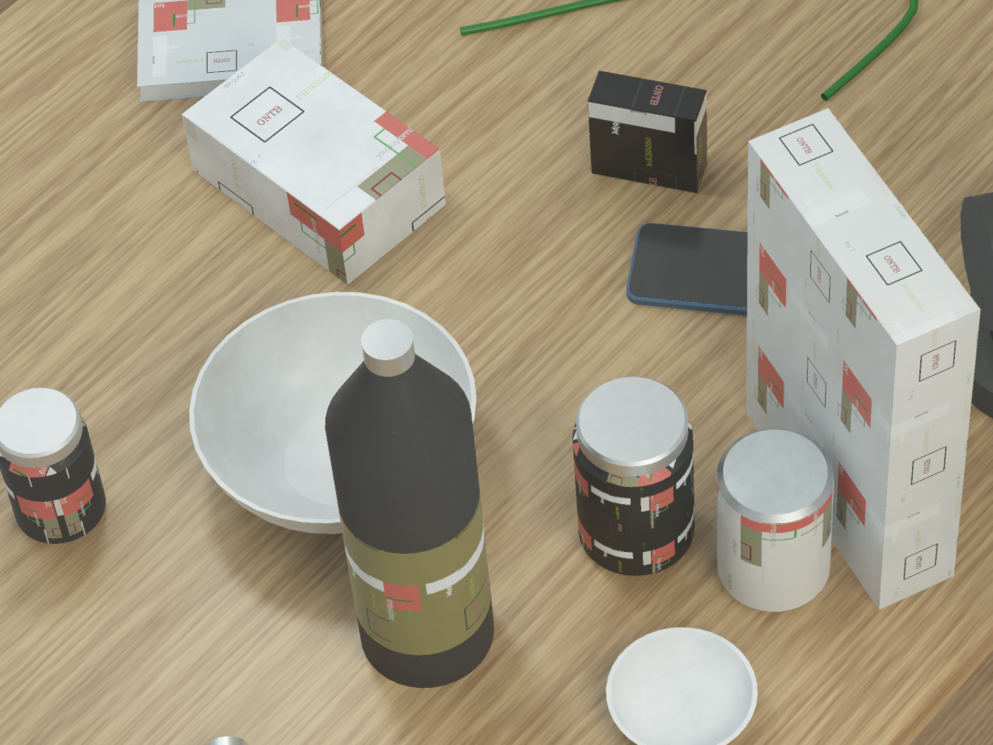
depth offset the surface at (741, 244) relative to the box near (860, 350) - 1 ft.
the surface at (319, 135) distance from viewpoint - 8 ft.
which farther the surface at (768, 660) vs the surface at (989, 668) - The surface at (989, 668).
